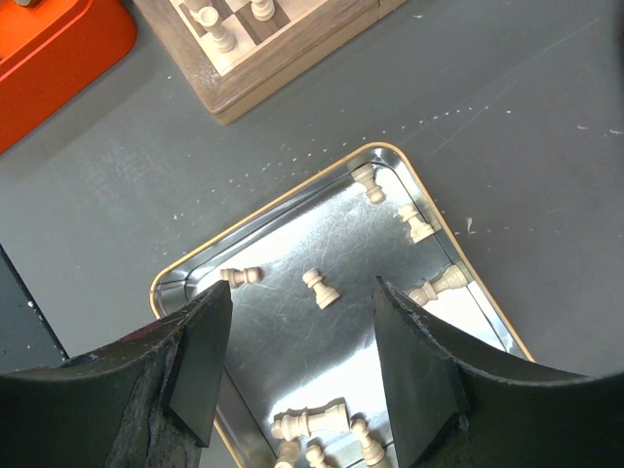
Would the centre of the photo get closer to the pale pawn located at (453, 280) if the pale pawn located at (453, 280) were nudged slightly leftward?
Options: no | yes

yes

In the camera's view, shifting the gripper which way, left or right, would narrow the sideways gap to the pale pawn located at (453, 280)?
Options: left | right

right

